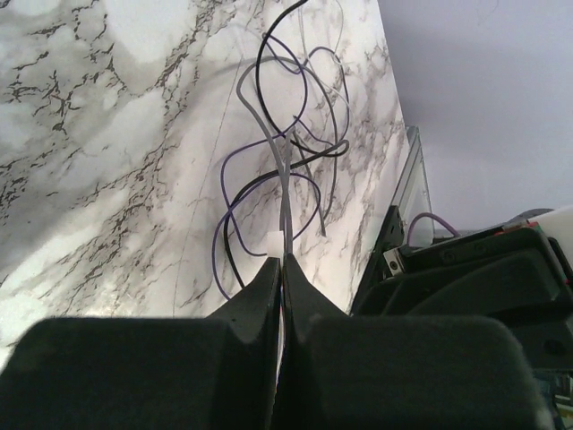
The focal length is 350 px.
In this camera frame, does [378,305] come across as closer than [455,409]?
No

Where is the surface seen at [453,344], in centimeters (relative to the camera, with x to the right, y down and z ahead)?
(1.6, 1.2, 3.2)

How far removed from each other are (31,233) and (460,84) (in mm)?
634

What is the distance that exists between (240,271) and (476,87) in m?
0.54

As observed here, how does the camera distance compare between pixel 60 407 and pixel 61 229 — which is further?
pixel 61 229

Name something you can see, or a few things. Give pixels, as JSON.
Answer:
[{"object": "small white block", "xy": [275, 242]}]

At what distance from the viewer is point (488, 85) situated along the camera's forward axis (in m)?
0.57

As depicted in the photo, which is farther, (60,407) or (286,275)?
(286,275)

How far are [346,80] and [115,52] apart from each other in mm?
282

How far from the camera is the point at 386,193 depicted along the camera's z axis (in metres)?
0.51

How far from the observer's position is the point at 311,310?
0.284 ft

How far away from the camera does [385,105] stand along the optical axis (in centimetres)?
50.9

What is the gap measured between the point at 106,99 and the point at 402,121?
19.77 inches

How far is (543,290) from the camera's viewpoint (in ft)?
0.49

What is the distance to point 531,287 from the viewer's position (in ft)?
0.49

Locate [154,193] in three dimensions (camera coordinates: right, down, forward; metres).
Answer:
(-0.073, -0.013, 0.194)

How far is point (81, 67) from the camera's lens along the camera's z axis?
0.528 feet

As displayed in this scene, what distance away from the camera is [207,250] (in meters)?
0.23
